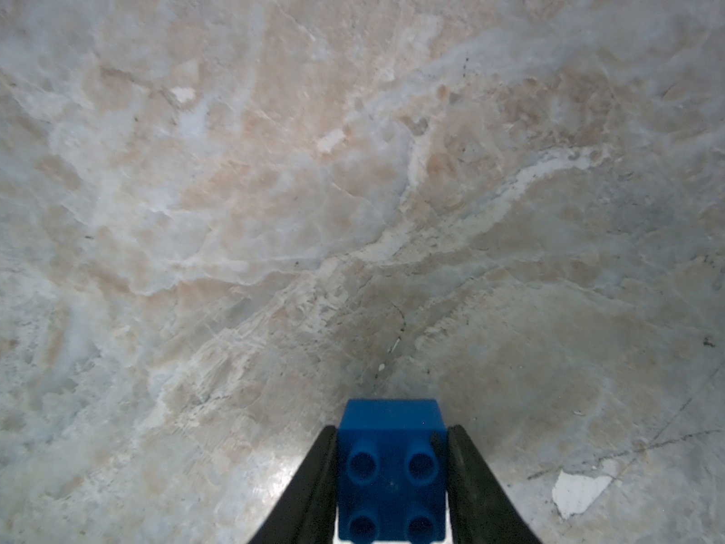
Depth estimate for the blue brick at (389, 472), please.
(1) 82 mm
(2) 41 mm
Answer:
(1) 82 mm
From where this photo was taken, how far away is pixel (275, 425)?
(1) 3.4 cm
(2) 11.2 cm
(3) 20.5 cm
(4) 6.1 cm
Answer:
(2) 11.2 cm
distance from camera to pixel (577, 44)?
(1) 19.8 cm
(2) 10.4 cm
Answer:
(2) 10.4 cm
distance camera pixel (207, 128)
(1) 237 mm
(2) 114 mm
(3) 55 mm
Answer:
(2) 114 mm
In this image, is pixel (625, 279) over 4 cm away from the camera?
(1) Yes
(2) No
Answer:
(1) Yes
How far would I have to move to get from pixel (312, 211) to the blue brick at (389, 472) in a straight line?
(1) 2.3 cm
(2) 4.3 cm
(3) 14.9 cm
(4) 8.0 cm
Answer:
(4) 8.0 cm
